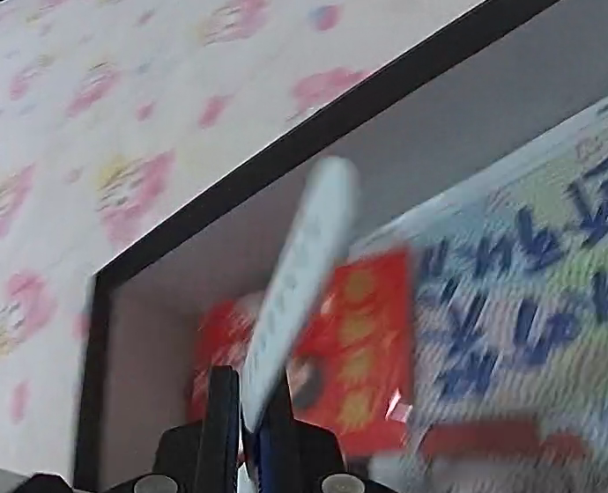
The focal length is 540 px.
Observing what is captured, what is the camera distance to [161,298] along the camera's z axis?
28.1cm

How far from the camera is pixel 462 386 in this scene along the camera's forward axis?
0.614 ft

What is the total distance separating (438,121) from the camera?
0.201m

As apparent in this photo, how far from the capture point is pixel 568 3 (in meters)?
0.160

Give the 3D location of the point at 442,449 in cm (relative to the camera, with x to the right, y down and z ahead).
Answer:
(5.1, 7.2, 18.1)

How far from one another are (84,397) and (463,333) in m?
0.169

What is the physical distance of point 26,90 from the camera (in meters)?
0.642

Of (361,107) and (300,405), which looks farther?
(300,405)

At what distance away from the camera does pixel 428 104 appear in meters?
0.195

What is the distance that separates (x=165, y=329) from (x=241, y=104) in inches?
7.86

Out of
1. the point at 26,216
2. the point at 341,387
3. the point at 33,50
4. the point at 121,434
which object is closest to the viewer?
the point at 341,387

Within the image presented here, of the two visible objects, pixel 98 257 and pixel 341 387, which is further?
pixel 98 257

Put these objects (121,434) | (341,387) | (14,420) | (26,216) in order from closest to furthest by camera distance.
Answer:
1. (341,387)
2. (121,434)
3. (14,420)
4. (26,216)

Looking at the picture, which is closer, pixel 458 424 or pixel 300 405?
pixel 458 424

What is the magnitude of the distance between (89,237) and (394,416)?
0.324 meters

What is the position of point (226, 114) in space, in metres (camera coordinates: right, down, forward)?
(-0.060, -0.104, 0.415)

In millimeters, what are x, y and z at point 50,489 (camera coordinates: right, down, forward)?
(-75, 75, 140)

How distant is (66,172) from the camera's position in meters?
0.496

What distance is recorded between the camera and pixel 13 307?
0.433m

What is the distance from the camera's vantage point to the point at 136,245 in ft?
0.832

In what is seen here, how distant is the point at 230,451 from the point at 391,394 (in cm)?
12.4

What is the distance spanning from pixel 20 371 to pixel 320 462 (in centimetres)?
38.4

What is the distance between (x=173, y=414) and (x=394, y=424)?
0.128 meters
